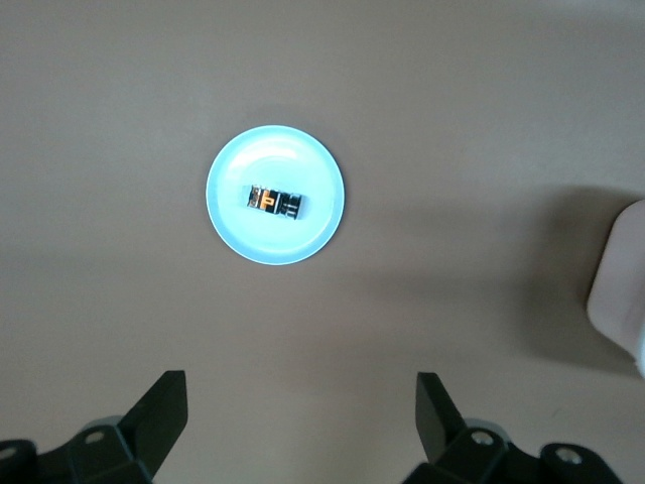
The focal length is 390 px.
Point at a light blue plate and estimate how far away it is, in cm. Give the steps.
Position in the image: (280, 158)
Endpoints: (206, 195), (344, 195)
Apparent size = 344 − 206 = 138 px
Physical size ≈ 18.6 cm
Distance = focal length × physical size ÷ apparent size = 390 × 18.6 ÷ 138 = 52.6 cm
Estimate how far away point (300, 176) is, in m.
0.527
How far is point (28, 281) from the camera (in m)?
0.573
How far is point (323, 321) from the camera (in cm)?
57.2
